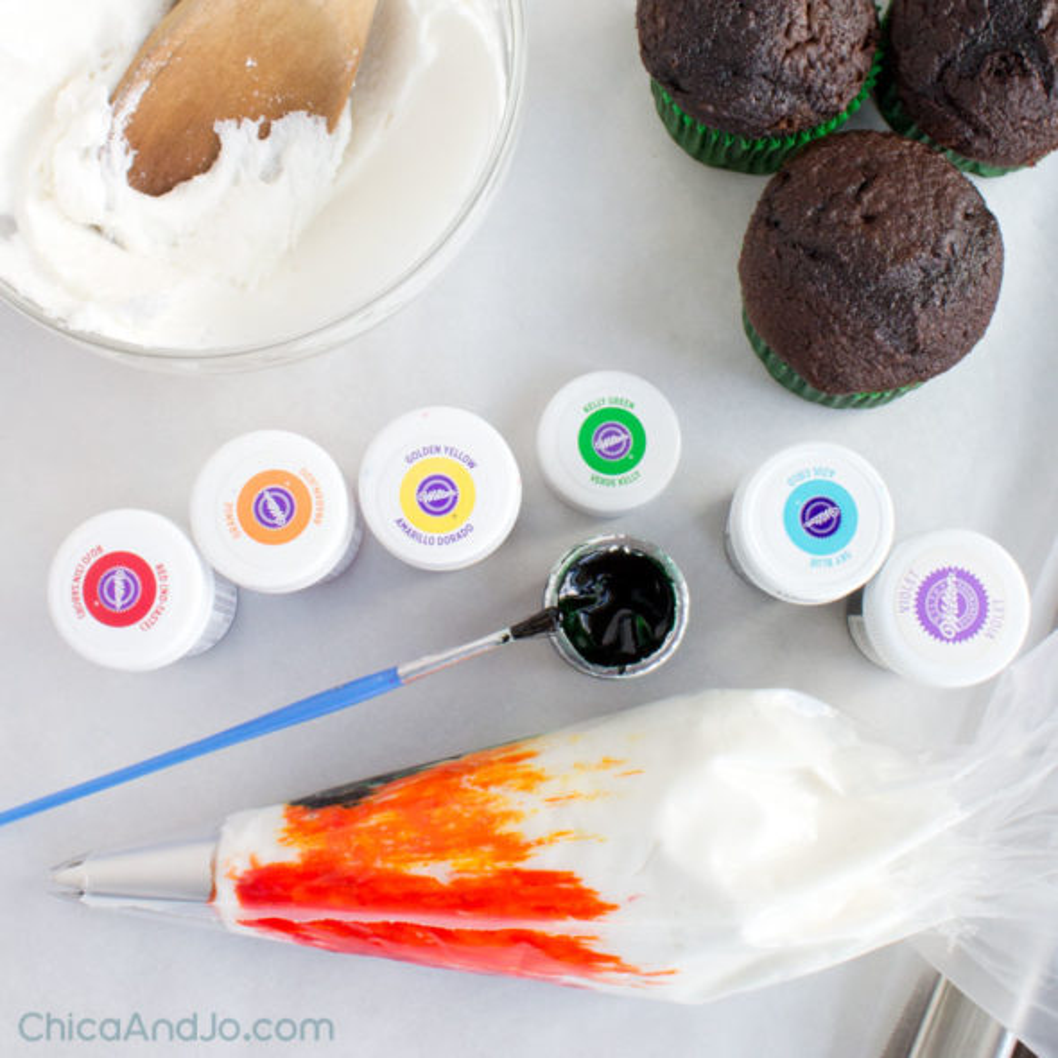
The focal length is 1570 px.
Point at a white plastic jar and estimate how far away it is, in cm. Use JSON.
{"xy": [137, 592], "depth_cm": 38.7}
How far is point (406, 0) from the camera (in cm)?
38.7
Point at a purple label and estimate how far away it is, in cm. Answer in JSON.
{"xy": [951, 605], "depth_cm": 38.5}
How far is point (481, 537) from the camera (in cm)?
38.1
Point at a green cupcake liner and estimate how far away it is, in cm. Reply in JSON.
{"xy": [741, 146], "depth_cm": 39.8}
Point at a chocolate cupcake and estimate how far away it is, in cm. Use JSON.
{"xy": [868, 268], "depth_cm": 36.9}
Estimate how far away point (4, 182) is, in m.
0.37
